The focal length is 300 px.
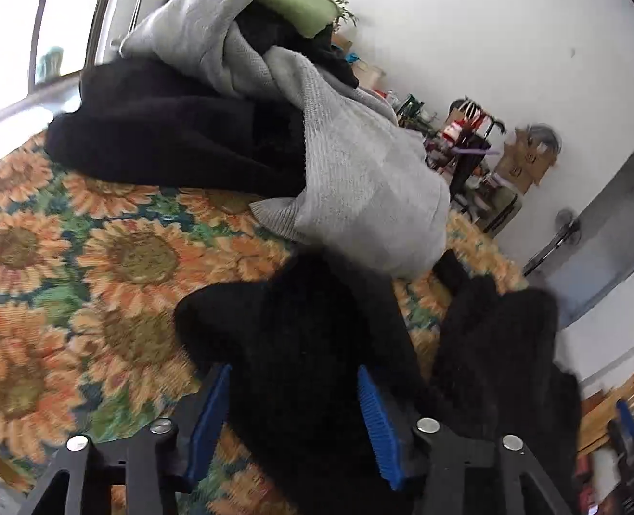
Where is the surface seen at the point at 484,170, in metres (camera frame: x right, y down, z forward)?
(1.539, -0.839, 2.336)

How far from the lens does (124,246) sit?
0.503 feet

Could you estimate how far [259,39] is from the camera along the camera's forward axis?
0.725ft

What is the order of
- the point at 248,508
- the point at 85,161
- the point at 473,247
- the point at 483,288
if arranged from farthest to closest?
the point at 473,247 → the point at 483,288 → the point at 85,161 → the point at 248,508

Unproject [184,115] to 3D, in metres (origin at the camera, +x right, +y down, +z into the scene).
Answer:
(-0.093, -0.107, 0.184)

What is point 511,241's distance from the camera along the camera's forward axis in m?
2.632

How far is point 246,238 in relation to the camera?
208 mm

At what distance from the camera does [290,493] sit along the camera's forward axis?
10.5 cm

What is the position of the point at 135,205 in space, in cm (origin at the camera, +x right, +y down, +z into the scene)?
(-12.5, -4.0, 17.8)

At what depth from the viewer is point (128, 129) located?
0.165m

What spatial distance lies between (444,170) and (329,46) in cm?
192.1

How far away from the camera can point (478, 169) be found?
2262mm

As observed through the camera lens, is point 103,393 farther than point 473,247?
No

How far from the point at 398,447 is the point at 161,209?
20.0cm

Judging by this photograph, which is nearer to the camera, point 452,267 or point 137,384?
point 137,384

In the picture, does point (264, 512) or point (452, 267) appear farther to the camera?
point (452, 267)

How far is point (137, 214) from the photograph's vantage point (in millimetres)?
174

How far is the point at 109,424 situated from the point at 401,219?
23.0 centimetres

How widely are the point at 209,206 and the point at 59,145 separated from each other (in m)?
0.139

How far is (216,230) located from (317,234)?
71mm

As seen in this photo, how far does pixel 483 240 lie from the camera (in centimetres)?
50.5

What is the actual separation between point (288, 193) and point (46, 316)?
20.7cm

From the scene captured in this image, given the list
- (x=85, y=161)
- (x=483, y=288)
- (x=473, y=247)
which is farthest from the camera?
(x=473, y=247)
